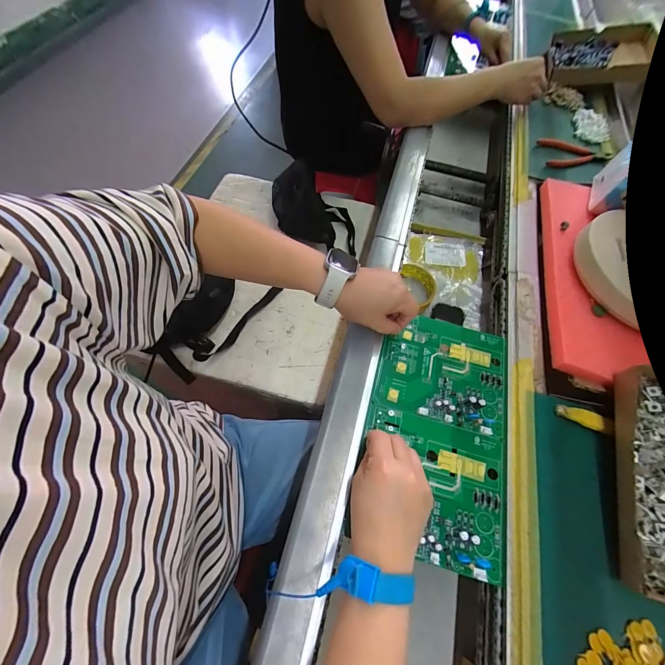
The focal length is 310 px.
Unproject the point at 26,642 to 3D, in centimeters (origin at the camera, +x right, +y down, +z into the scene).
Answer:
(-14.9, 15.0, 15.3)

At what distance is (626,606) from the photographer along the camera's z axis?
0.297 meters

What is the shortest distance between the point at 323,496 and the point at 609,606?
28.5cm

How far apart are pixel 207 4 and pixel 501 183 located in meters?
2.362

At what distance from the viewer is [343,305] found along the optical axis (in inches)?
14.00

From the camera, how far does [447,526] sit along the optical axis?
323 mm

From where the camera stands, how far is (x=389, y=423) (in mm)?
369

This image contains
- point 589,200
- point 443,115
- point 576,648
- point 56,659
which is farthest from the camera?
point 443,115

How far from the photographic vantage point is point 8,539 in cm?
15.3

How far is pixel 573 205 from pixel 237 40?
2.529 meters

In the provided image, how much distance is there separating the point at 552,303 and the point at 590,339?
61 mm

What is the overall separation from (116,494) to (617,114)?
106.4 centimetres

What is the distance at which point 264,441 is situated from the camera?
1.612 feet

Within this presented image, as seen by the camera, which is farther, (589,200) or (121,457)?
(589,200)

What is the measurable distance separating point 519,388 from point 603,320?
14.8 centimetres

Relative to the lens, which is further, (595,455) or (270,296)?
(270,296)

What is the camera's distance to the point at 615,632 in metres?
0.286

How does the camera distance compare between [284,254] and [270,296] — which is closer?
[284,254]

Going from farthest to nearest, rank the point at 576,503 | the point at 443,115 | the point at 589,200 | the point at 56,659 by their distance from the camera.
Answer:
the point at 443,115 → the point at 589,200 → the point at 576,503 → the point at 56,659

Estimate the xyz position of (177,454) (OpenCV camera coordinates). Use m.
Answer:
(-0.127, 0.100, 0.257)

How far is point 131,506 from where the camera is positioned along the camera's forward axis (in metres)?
0.205

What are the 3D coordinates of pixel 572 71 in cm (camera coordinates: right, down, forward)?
(55.8, -60.6, 73.1)

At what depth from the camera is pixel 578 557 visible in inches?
12.47
